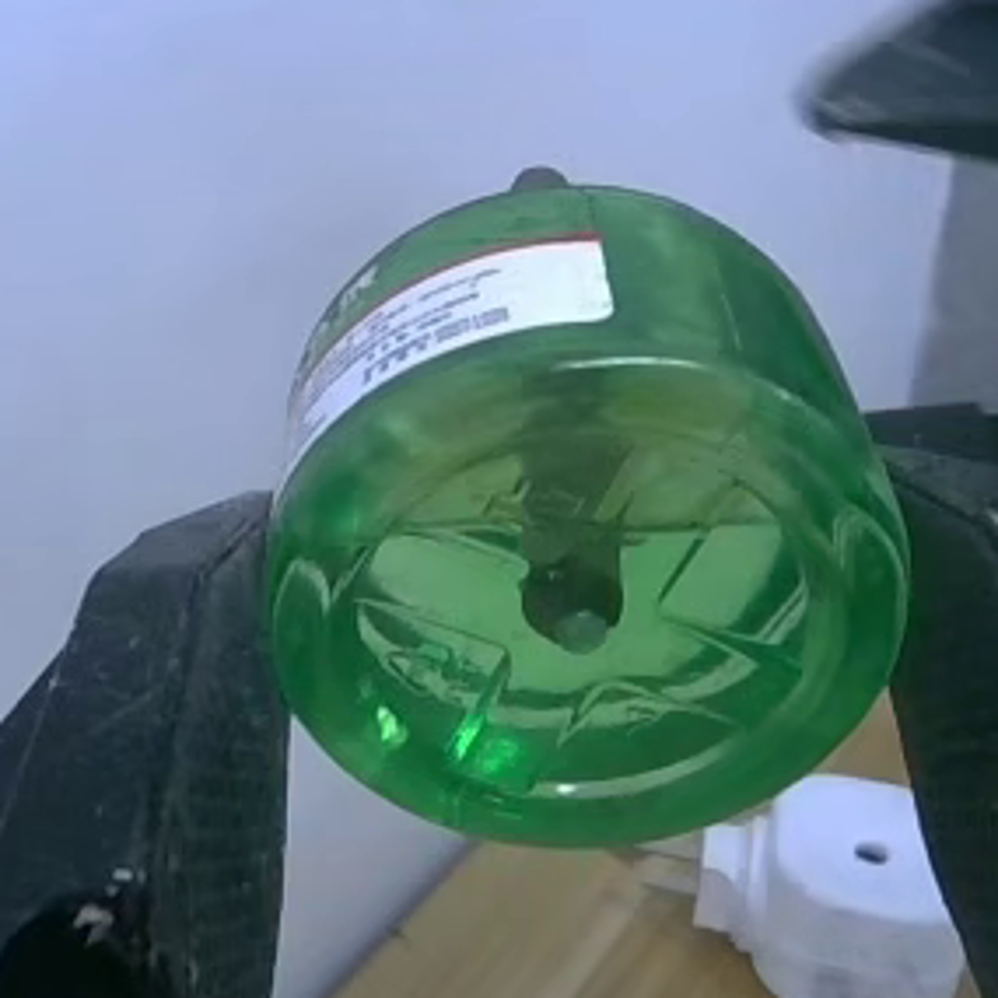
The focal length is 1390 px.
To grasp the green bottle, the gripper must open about 4 cm.
